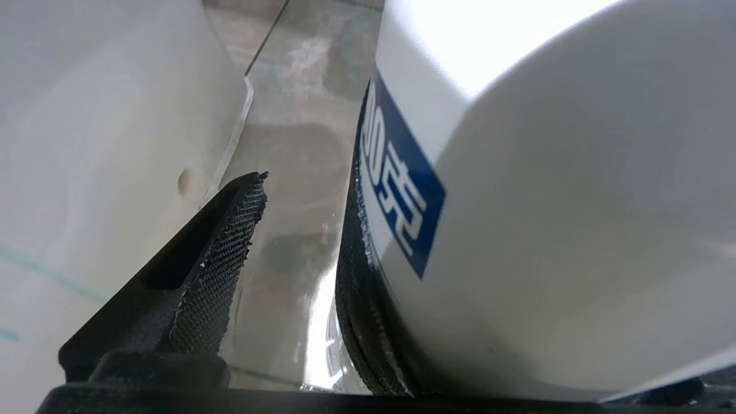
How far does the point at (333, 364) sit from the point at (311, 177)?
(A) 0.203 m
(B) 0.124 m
B

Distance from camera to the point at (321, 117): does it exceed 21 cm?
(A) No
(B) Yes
B

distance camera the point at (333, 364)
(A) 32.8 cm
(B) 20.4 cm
B

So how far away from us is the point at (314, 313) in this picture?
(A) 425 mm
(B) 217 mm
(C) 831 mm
B

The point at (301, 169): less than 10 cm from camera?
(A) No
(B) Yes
A

